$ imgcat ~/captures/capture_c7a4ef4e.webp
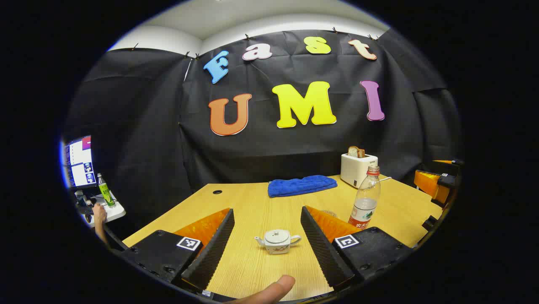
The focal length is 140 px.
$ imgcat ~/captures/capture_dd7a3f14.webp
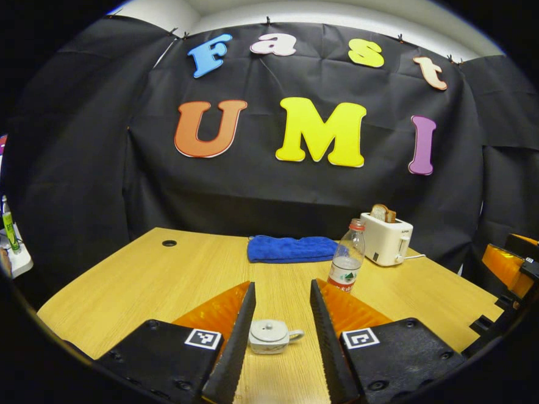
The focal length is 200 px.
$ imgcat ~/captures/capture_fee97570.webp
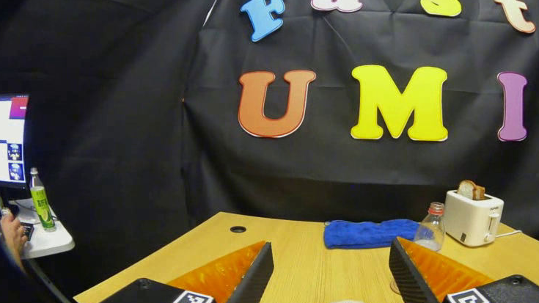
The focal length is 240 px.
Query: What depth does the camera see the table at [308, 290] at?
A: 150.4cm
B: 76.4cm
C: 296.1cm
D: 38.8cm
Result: D
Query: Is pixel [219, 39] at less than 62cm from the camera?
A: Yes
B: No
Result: B
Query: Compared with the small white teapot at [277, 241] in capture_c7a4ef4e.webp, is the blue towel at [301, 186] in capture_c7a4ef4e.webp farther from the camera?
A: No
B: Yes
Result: B
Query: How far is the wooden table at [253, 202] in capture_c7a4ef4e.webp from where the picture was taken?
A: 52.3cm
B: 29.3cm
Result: A
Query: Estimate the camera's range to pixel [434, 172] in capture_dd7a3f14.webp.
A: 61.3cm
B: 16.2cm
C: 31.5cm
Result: A
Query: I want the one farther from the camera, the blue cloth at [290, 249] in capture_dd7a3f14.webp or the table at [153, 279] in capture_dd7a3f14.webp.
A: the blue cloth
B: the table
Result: A
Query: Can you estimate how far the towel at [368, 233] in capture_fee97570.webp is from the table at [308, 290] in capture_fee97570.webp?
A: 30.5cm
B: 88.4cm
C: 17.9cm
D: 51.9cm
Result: A
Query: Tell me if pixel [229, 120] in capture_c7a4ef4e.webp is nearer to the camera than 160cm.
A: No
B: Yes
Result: B
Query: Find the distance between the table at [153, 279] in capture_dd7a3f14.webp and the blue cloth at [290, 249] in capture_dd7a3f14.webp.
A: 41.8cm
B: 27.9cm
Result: A
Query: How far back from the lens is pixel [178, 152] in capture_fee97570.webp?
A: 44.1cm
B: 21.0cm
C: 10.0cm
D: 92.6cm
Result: D
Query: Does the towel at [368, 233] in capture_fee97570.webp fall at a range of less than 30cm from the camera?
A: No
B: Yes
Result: A
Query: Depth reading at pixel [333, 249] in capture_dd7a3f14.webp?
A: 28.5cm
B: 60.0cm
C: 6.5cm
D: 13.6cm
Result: B
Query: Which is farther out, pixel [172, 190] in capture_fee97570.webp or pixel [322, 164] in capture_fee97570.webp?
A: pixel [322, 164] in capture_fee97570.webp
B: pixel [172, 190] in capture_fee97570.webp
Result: B
